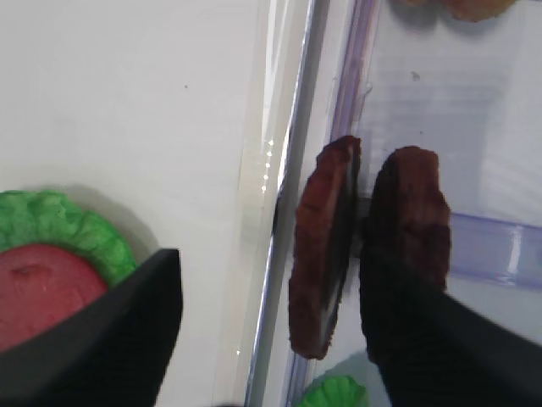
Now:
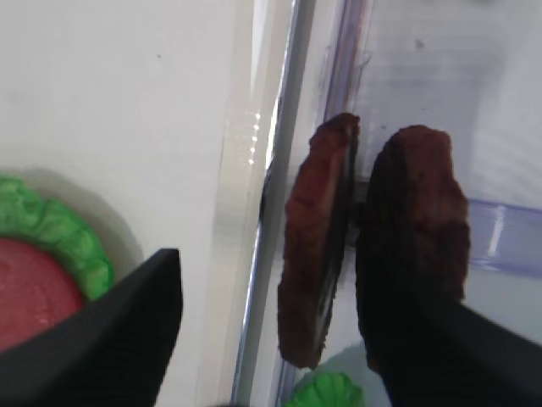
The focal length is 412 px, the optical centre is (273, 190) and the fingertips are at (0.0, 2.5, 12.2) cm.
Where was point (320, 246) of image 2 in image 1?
[324, 244]
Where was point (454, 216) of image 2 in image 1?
[437, 220]
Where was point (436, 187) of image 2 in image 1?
[422, 196]
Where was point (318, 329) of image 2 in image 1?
[324, 322]
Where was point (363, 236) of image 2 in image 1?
[366, 245]
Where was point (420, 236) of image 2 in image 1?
[408, 237]
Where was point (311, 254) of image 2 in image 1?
[316, 251]
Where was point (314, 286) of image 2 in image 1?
[319, 279]
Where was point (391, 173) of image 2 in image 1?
[388, 188]
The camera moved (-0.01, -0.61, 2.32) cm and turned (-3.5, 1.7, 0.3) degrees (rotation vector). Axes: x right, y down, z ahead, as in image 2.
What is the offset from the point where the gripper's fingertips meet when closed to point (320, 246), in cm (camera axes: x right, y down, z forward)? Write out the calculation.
Same point in image 1: (324, 244)
Lens distortion: small
Corrected for the turn = (324, 244) rotated by (3.5, -1.7, -0.3) degrees = (312, 218)
Disparity in y = 218 - 246 = -28 px
Pixels from centre = 218 - 190 = 28 px
Depth = (focal length · move down - pixels from centre · move ahead) / disparity = (412 · (-0.61) - 28 · 2.32) / (-28) = (-251.32 - 64.96) / (-28) = -316.28 / (-28) = 11.3 cm
Right of the camera = (x - centre x) · depth / focal length = (320 - 273) · 11.3 / 412 = 1.3 cm
Down from the camera = (y - centre y) · depth / focal length = (246 - 190) · 11.3 / 412 = 1.5 cm
Offset = (right, down, depth) - fingertips = (1.3, 1.5, 11.3) - (0.0, 2.5, 12.2) = (1.3, -1.0, -0.9) cm
Between the fingers? maybe
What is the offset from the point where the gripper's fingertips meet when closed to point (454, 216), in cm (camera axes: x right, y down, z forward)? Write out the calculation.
Same point in image 1: (437, 220)
Lens distortion: small
Corrected for the turn = (437, 220) rotated by (3.5, -1.7, -0.3) degrees = (423, 194)
Disparity in x = 423 - 454 = -31 px
Pixels from centre = 423 - 273 = 150 px
Depth = (focal length · move right - pixels from centre · move ahead) / disparity = (412 · (-0.01) - 150 · 2.32) / (-31) = (-4.12 - 348) / (-31) = -352.12 / (-31) = 11.4 cm
Right of the camera = (x - centre x) · depth / focal length = (454 - 273) · 11.4 / 412 = 5.0 cm
Down from the camera = (y - centre y) · depth / focal length = (216 - 190) · 11.4 / 412 = 0.7 cm
Offset = (right, down, depth) - fingertips = (5.0, 0.7, 11.4) - (0.0, 2.5, 12.2) = (5.0, -1.8, -0.8) cm
Between the fingers? no
